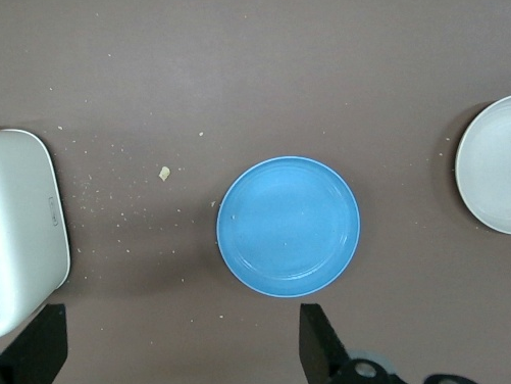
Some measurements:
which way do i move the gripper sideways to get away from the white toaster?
Right.

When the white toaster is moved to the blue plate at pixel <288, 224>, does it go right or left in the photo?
Right.

